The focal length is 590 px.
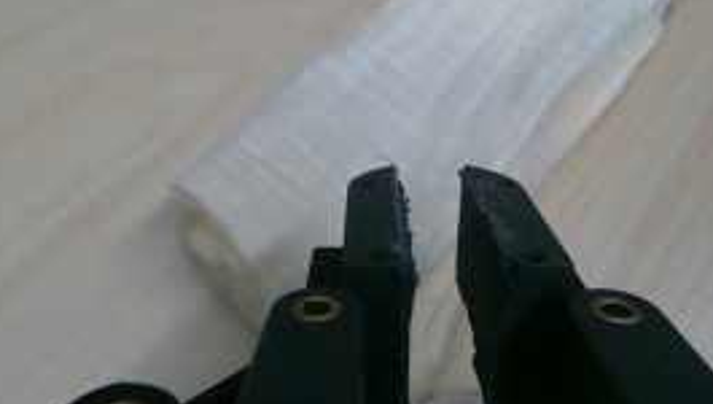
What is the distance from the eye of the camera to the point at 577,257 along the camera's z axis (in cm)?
16.2

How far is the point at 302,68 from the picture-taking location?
18.4 cm

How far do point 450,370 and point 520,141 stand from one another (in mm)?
76

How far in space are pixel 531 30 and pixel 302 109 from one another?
89mm

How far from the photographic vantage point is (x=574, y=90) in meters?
0.191

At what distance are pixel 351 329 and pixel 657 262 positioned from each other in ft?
0.421

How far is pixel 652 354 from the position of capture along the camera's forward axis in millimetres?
64

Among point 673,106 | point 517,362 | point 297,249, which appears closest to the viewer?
point 517,362

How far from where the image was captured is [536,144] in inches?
7.05

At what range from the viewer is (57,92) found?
0.173 meters

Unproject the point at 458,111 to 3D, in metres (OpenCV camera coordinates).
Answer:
(0.032, -0.028, 0.180)

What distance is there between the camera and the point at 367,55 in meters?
0.186

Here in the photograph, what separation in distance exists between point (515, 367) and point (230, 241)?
85 millimetres

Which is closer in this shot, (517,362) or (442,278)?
(517,362)

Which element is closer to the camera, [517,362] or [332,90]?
[517,362]

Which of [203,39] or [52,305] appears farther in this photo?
[203,39]

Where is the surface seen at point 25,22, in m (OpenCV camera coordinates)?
(-0.103, -0.056, 0.184)

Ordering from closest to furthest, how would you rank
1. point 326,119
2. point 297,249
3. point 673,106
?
point 297,249 < point 326,119 < point 673,106

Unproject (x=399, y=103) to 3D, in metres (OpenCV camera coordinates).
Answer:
(0.013, -0.030, 0.178)

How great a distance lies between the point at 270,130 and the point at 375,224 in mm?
84

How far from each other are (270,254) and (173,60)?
79 mm

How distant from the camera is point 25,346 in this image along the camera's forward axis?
0.139 meters

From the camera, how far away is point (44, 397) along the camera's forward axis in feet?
0.441
